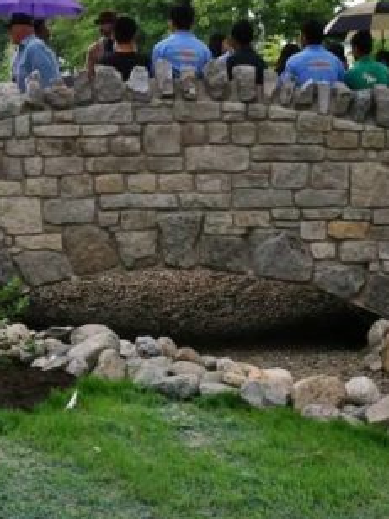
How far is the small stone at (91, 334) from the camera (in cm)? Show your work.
Opposite edges: (69, 336), (117, 336)
Actual size ≈ 30.1 cm
Apparent size = 117 - 69 = 48 px
Focal length ≈ 1610 px
Depth = focal length * actual size / apparent size = 1610 * 30.1 / 48 = 1009.6 cm
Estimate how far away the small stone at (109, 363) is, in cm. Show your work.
Opposite edges: (91, 374), (126, 374)
Actual size ≈ 19.3 cm
Apparent size = 126 - 91 = 35 px
Depth = focal length * actual size / apparent size = 1610 * 19.3 / 35 = 887.8 cm
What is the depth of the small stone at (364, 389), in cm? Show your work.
Opposite edges: (345, 392), (379, 392)
Actual size ≈ 18.5 cm
Apparent size = 379 - 345 = 34 px
Depth = focal length * actual size / apparent size = 1610 * 18.5 / 34 = 876.0 cm
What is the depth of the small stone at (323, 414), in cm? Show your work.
Opposite edges: (300, 410), (341, 415)
Actual size ≈ 20.6 cm
Apparent size = sqrt((341 - 300)^2 + (415 - 410)^2) = 41 px
Depth = focal length * actual size / apparent size = 1610 * 20.6 / 41 = 808.9 cm
